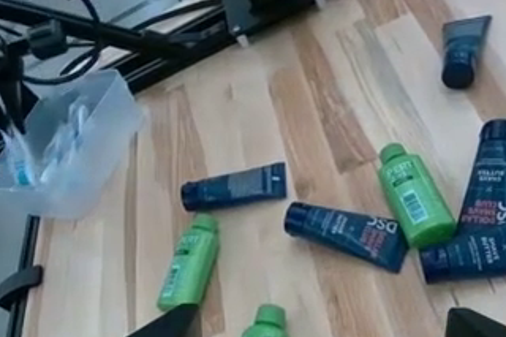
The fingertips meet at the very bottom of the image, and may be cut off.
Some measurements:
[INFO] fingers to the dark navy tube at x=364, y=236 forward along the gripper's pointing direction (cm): 29
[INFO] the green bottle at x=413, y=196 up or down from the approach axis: down
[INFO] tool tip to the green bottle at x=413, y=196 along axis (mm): 289
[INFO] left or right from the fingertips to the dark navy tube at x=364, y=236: right
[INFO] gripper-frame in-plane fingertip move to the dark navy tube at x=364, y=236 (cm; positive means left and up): (-6, -9)
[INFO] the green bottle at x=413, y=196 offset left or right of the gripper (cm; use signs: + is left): -9
